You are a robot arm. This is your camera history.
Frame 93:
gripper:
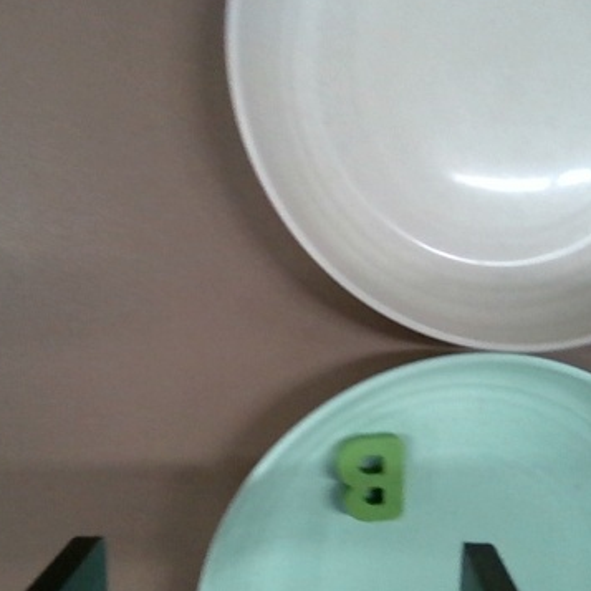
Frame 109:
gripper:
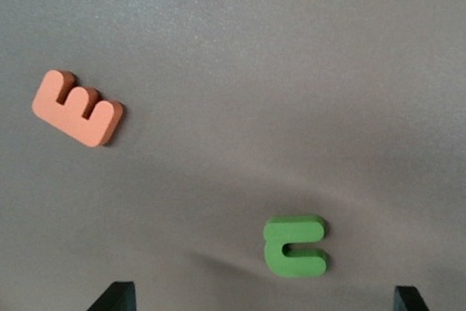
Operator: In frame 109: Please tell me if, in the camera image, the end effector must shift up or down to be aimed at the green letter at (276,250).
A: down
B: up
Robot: B
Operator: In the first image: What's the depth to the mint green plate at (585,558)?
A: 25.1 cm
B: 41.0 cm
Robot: A
